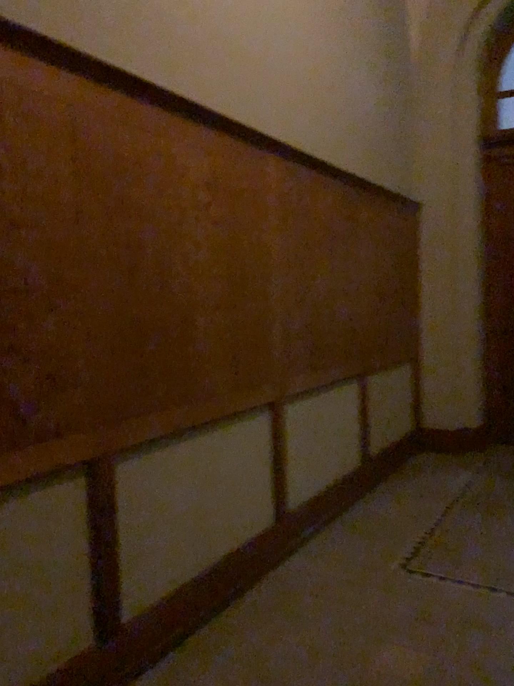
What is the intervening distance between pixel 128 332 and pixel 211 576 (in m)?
1.28

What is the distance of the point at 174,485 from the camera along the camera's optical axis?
251 cm

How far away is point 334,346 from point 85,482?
2319 millimetres

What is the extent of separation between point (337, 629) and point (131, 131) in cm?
221

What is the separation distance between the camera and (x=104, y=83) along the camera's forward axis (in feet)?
6.82

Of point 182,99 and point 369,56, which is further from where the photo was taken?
point 369,56

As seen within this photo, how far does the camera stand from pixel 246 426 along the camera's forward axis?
3.03 metres

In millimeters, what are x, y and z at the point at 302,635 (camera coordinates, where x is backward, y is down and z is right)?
(-2404, 1252, 195)

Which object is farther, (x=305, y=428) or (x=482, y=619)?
(x=305, y=428)

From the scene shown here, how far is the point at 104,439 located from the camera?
6.96 ft

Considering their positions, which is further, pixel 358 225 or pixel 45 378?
pixel 358 225

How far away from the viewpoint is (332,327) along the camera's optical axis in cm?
395

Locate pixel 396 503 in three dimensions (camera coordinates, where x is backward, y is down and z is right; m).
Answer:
(-3.90, 1.14, 0.95)

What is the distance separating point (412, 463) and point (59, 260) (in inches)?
151

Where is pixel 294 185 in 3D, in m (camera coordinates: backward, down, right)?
(-3.45, -0.90, 0.23)

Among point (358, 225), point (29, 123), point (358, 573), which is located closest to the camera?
point (29, 123)

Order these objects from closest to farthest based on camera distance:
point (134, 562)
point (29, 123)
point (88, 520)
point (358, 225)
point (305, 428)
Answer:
point (29, 123), point (88, 520), point (134, 562), point (305, 428), point (358, 225)

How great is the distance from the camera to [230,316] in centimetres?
286

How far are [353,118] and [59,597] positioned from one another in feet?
12.3

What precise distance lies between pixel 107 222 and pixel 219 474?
1.36 m

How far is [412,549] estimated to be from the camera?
10.4 feet

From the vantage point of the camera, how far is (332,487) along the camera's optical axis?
13.2 ft

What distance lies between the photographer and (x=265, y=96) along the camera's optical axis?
320 cm
